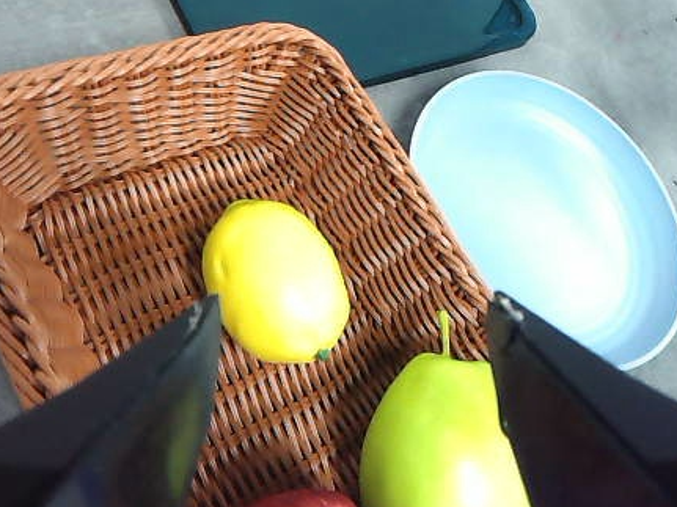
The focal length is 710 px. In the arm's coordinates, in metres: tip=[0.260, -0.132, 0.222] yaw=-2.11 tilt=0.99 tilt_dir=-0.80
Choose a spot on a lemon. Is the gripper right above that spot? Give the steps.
Lemon: at (272, 270)
Where the gripper would land: (170, 502)
Gap right in the image: about 0.020 m
Gap up in the image: about 0.078 m
Image right, in the arm's axes = (cos(yaw), sin(yaw)) = (cos(-2.11), sin(-2.11)) = (-0.513, -0.858)
Image up, in the arm's axes = (-sin(yaw), cos(yaw)) = (0.858, -0.513)
Move = gap right * image right + gap up * image up = 0.020 * (-0.513, -0.858) + 0.078 * (0.858, -0.513) = (0.057, -0.057) m
Target = tip + move = (0.260, -0.132) + (0.057, -0.057) = (0.317, -0.189) m
Length of the move = sqrt(0.057^2 + (-0.057)^2) = 0.081 m
Lined up (within 0.02 m)? 0.081 >= 0.02, so no
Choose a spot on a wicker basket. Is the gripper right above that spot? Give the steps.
Wicker basket: at (80, 176)
Where the gripper would land: (170, 502)
Gap right in the image: about -0.063 m
Gap up in the image: about 0.133 m
Image right, in the arm's axes = (cos(yaw), sin(yaw)) = (cos(-2.11), sin(-2.11)) = (-0.513, -0.858)
Image up, in the arm's axes = (-sin(yaw), cos(yaw)) = (0.858, -0.513)
Move = gap right * image right + gap up * image up = -0.063 * (-0.513, -0.858) + 0.133 * (0.858, -0.513) = (0.146, -0.014) m
Target = tip + move = (0.260, -0.132) + (0.146, -0.014) = (0.406, -0.146) m
Length of the move = sqrt(0.146^2 + (-0.014)^2) = 0.147 m
Lined up (within 0.02 m)? 0.147 >= 0.02, so no
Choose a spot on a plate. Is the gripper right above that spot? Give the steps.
Plate: at (561, 212)
Where the gripper would land: (170, 502)
Gap right in the image: about 0.230 m
Gap up in the image: about 0.186 m
Image right, in the arm's axes = (cos(yaw), sin(yaw)) = (cos(-2.11), sin(-2.11)) = (-0.513, -0.858)
Image up, in the arm's axes = (-sin(yaw), cos(yaw)) = (0.858, -0.513)
Move = gap right * image right + gap up * image up = 0.230 * (-0.513, -0.858) + 0.186 * (0.858, -0.513) = (0.042, -0.293) m
Target = tip + move = (0.260, -0.132) + (0.042, -0.293) = (0.302, -0.425) m
Length of the move = sqrt(0.042^2 + (-0.293)^2) = 0.296 m
Lined up (within 0.02 m)? 0.296 >= 0.02, so no
